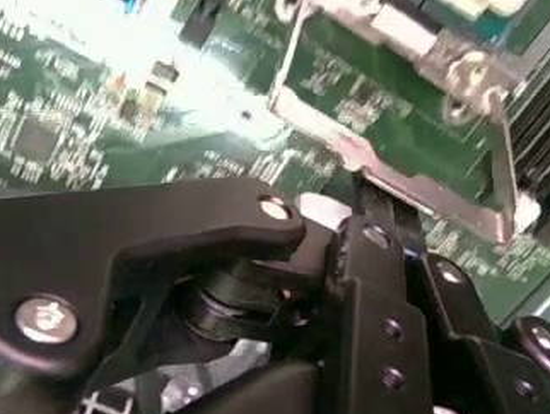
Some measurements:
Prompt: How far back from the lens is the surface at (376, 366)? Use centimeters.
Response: about 8.2 cm

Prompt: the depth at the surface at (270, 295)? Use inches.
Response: about 4.5 in

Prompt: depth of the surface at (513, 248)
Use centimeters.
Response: about 21.8 cm

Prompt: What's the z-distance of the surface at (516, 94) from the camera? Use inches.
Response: about 7.5 in

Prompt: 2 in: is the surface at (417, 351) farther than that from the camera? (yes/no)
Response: yes

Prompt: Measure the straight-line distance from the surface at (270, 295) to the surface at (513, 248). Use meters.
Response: about 0.130 m

